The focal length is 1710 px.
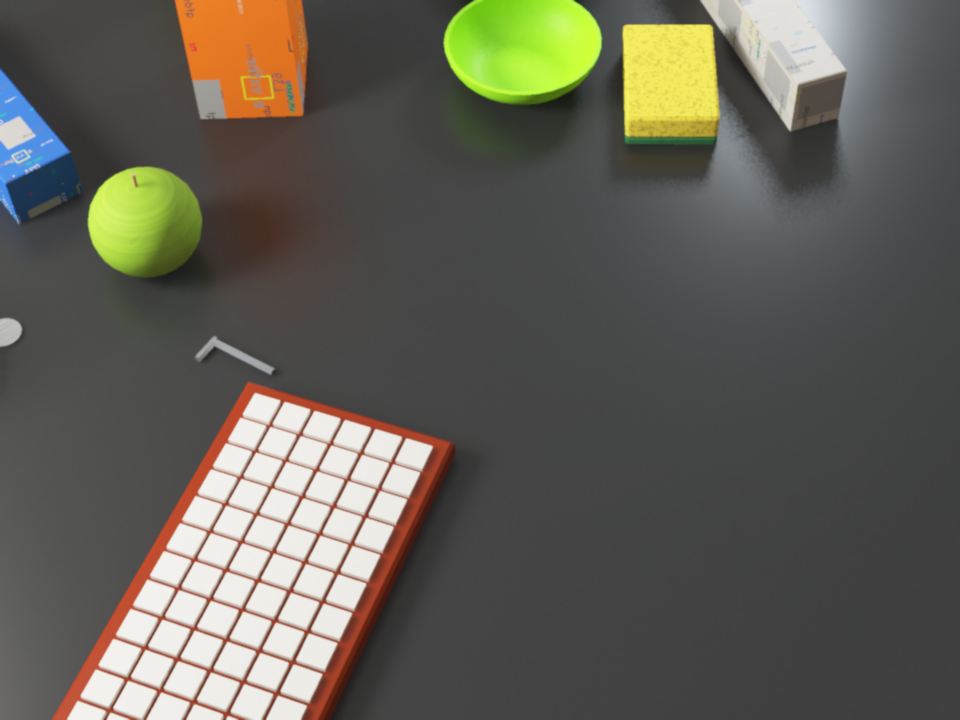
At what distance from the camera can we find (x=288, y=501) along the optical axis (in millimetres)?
944

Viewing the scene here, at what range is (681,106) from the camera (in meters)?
1.118

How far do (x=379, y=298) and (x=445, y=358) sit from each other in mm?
63

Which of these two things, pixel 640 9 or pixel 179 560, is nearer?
pixel 179 560

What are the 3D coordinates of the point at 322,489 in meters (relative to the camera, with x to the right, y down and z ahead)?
(-0.087, 0.072, 0.949)

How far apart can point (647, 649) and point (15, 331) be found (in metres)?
0.433

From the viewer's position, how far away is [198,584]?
913mm

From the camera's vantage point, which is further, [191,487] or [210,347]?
[210,347]

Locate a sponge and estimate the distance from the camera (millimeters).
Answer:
[670,84], 1131 millimeters

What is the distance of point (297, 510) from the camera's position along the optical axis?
94.0 centimetres

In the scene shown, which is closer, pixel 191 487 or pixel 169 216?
pixel 191 487

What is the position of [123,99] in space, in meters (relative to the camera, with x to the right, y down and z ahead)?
(-0.244, -0.178, 1.172)

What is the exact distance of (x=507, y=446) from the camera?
3.228ft

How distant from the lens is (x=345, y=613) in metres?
0.900

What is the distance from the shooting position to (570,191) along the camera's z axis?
3.632ft

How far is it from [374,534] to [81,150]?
1.246 ft

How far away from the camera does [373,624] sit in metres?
0.910

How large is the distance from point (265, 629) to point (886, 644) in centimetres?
32.6
